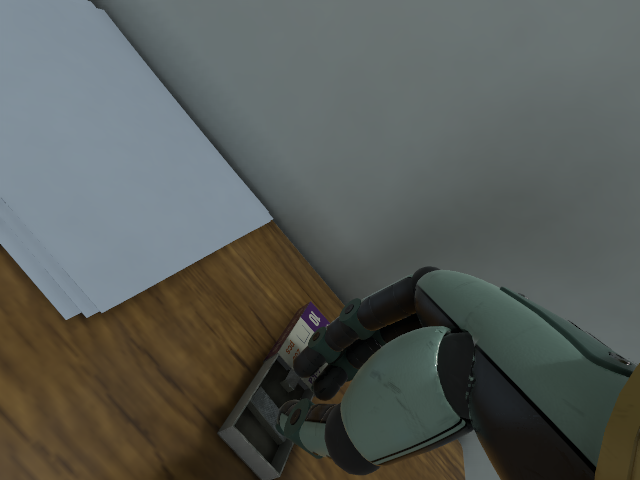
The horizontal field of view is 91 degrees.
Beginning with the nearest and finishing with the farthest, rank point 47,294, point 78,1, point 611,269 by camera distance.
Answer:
point 47,294 < point 611,269 < point 78,1

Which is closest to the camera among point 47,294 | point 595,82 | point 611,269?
point 47,294

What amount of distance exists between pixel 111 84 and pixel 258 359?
0.20m

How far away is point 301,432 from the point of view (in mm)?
105

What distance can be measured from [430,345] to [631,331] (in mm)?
223

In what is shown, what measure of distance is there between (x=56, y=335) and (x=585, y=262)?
0.910ft

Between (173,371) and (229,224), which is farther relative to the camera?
(229,224)

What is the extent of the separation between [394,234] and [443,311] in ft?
0.50

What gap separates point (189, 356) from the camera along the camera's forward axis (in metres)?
0.14

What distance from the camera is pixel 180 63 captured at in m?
0.24

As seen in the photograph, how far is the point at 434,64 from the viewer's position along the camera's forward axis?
0.628 feet

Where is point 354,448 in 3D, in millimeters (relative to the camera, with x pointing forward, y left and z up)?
(83, -9, -55)

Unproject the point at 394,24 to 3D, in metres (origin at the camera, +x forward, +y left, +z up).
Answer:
(0.191, -0.045, 0.131)

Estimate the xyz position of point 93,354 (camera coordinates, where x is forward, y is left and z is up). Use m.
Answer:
(0.117, 0.084, -0.043)

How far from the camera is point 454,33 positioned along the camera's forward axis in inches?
7.21

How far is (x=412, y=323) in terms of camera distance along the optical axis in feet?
0.43

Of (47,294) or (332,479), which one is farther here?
(332,479)

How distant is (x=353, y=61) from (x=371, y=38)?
0.054 ft

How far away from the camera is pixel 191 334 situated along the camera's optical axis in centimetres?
15.0

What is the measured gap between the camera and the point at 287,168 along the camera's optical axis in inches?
9.61

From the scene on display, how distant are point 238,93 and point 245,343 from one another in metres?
0.18

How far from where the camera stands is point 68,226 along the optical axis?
13.4 centimetres
